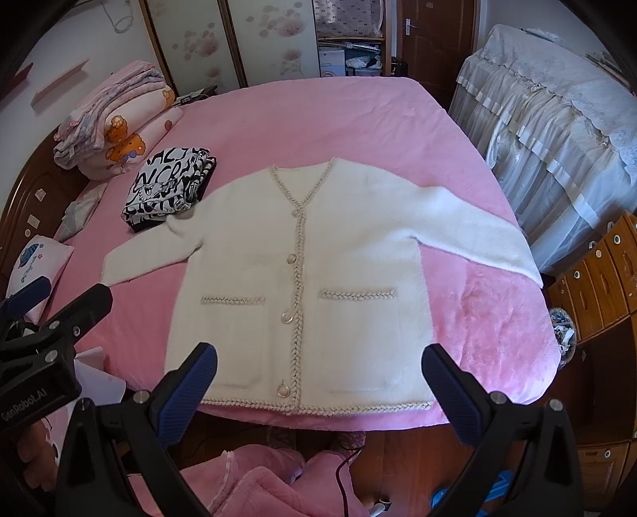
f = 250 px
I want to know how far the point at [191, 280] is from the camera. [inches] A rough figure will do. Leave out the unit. 20
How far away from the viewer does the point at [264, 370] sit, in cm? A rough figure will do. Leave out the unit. 40
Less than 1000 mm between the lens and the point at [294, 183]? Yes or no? yes
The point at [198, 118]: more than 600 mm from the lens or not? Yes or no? yes
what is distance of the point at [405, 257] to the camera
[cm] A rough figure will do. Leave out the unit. 48
